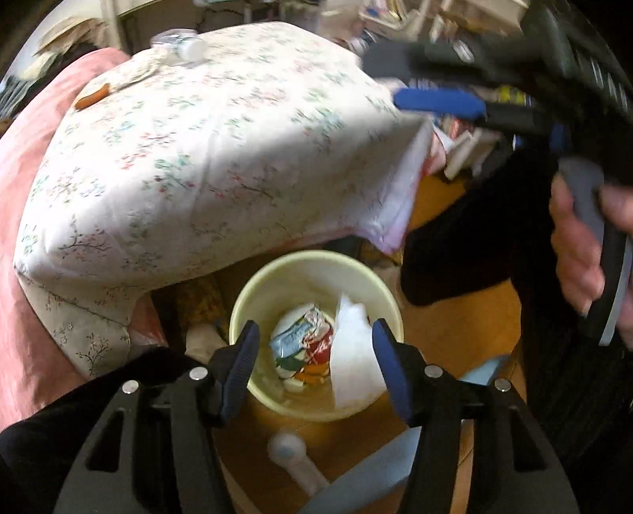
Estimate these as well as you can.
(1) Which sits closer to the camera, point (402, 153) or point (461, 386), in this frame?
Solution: point (461, 386)
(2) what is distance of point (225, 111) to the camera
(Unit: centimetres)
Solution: 18.1cm
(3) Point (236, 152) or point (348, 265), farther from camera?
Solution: point (348, 265)
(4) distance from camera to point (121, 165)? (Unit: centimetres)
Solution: 14.3cm
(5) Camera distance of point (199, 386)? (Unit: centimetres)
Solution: 6.5cm
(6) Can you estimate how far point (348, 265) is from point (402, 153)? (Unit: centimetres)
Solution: 15.3cm
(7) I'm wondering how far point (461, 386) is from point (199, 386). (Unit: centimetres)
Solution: 8.7cm
